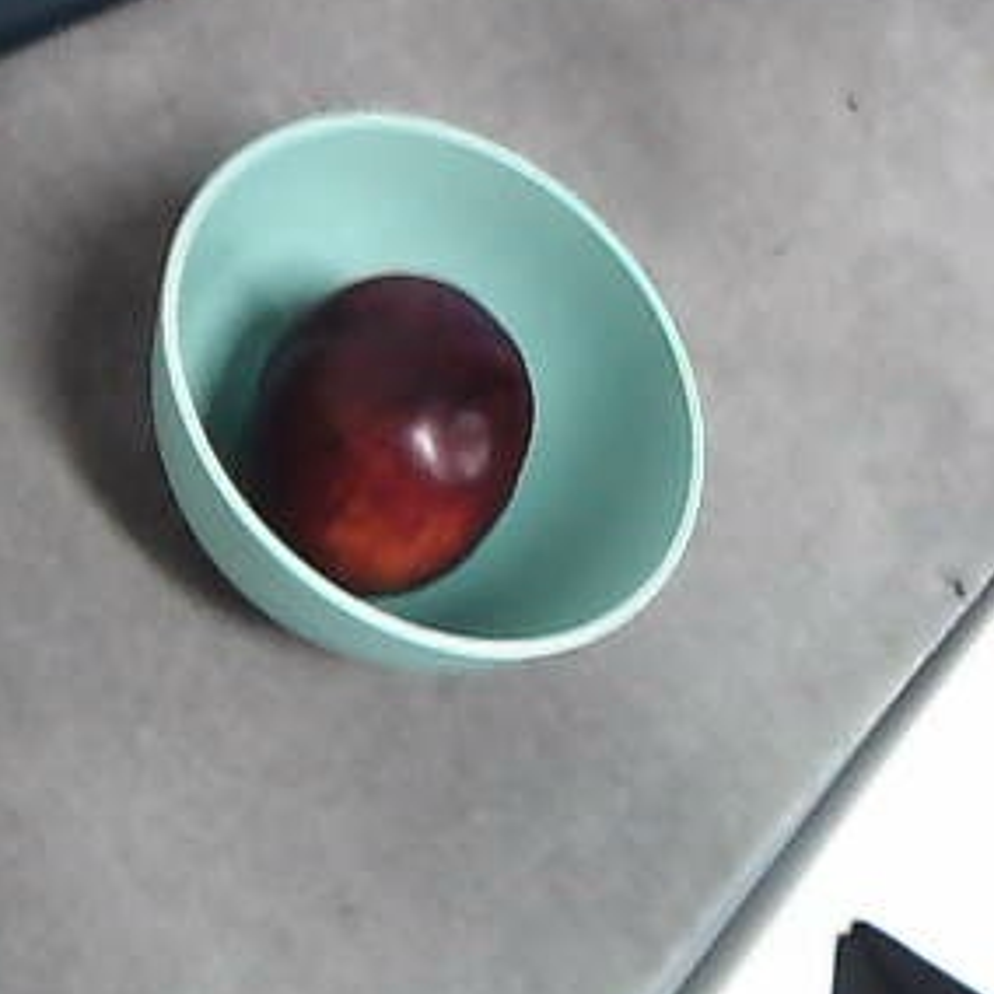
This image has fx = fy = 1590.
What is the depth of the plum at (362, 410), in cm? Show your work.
Physical size ≈ 5.4 cm
Opposite edges: (288, 355), (498, 513)
Size in pixels = √((498 - 288)² + (513 - 355)²) = 263 px
Depth = focal length · physical size / size in pixels = 1590 · 5.4 / 263 = 32.6 cm
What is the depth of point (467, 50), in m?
0.435
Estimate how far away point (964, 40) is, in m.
0.538
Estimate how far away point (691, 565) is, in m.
0.402
